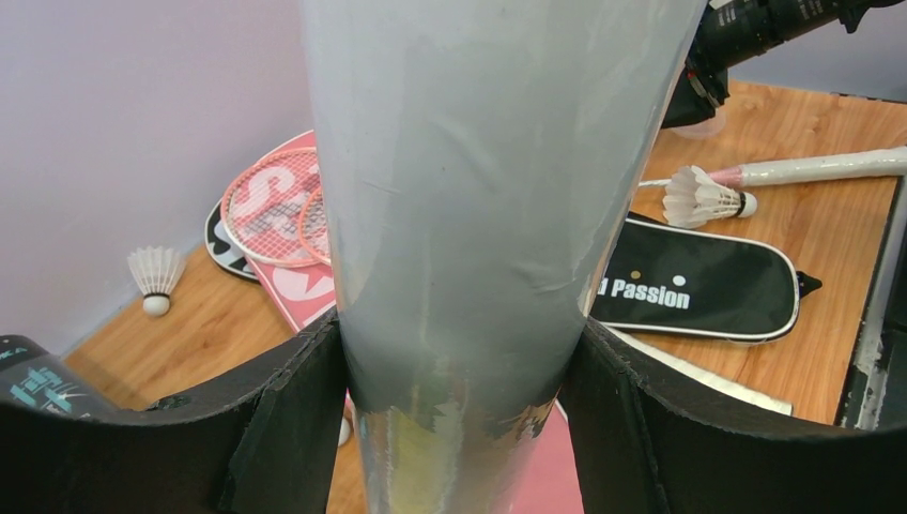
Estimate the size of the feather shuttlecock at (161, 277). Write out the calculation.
Real span ~ 6.9 cm
Opposite edges: (151, 248), (170, 301)
Span in the image = sqrt((170 - 151)**2 + (301 - 248)**2) = 56 px
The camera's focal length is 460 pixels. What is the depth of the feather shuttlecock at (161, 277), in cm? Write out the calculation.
Distance = focal length * real span / span in the image = 460 * 6.9 / 56 = 56.7 cm
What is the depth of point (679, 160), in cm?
56.1
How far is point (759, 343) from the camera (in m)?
0.393
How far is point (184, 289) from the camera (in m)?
0.580
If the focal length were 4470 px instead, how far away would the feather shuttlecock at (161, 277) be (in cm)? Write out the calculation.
Distance = focal length * real span / span in the image = 4470 * 6.9 / 56 = 550.8 cm
